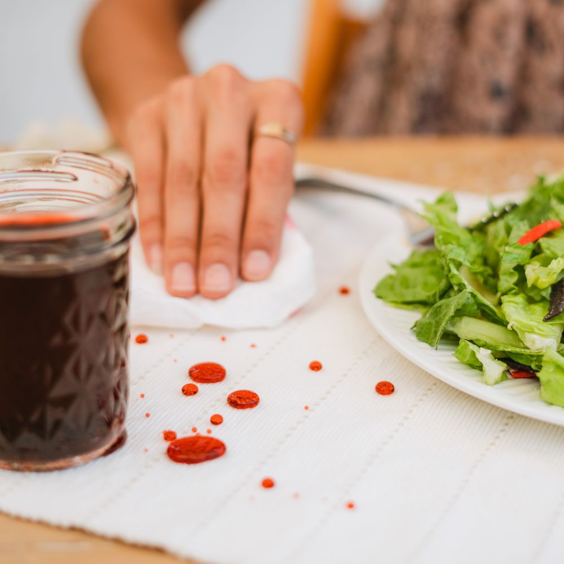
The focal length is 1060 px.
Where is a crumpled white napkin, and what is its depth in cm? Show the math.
Position in the image: (234, 305)
Edge pixels: (131, 307), (313, 281)
Size in the image = sqrt((313 - 131)**2 + (307 - 281)**2) = 184 px
Real size ~ 7.2 cm
Distance from the camera = focal length * real size / size in the image = 1060 * 7.2 / 184 = 41.5 cm
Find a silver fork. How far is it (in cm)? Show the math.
Position in the image: (407, 212)
Edge pixels: (295, 184), (510, 211)
Size in the image = sqrt((510 - 295)**2 + (211 - 184)**2) = 217 px
Real size ~ 9.8 cm
Distance from the camera = focal length * real size / size in the image = 1060 * 9.8 / 217 = 47.9 cm
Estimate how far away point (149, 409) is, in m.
0.355
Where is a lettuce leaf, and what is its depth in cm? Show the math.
Position in the image: (415, 280)
Edge pixels: (377, 296), (444, 268)
Size in the image = sqrt((444 - 377)**2 + (296 - 268)**2) = 73 px
Real size ~ 2.8 cm
Distance from the camera = focal length * real size / size in the image = 1060 * 2.8 / 73 = 40.7 cm
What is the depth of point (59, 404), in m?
0.313
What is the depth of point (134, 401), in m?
0.359
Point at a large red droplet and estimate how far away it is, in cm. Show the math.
Position in the image: (195, 449)
Edge pixels: (166, 452), (224, 447)
Size in the image = sqrt((224 - 166)**2 + (452 - 447)**2) = 58 px
Real size ~ 1.8 cm
Distance from the camera = focal length * real size / size in the image = 1060 * 1.8 / 58 = 32.9 cm
